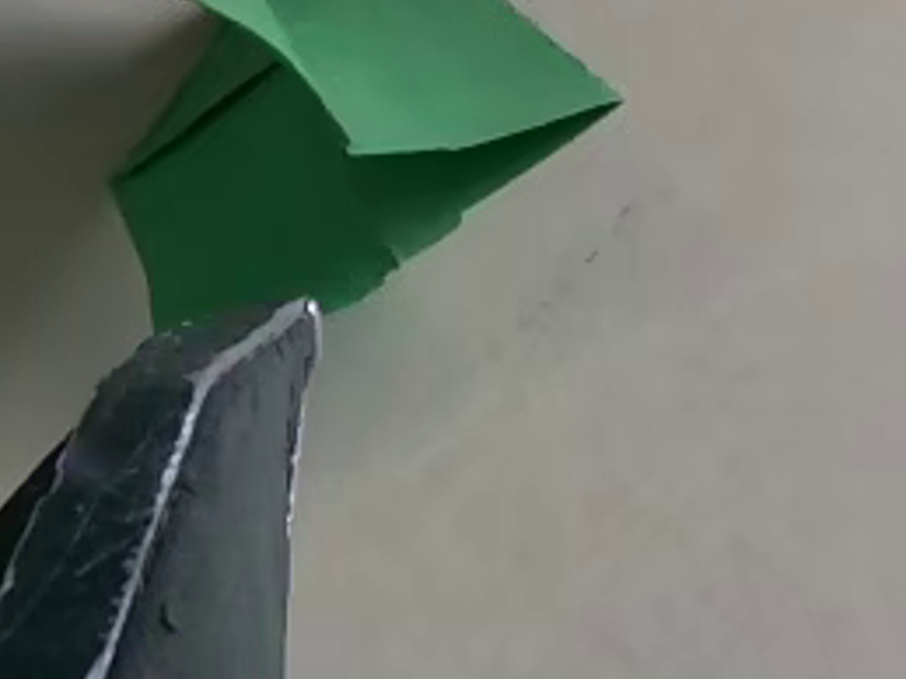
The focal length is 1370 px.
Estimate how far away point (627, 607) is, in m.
0.175
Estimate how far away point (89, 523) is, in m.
0.068
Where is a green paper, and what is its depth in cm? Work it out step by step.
Pixel: (376, 92)
Edges: (178, 99), (593, 75)
Apparent size = sqrt((593 - 178)^2 + (99 - 75)^2) = 416 px
Actual size: about 7.2 cm
Depth = focal length * actual size / apparent size = 1370 * 7.2 / 416 = 23.7 cm
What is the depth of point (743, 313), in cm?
20.3
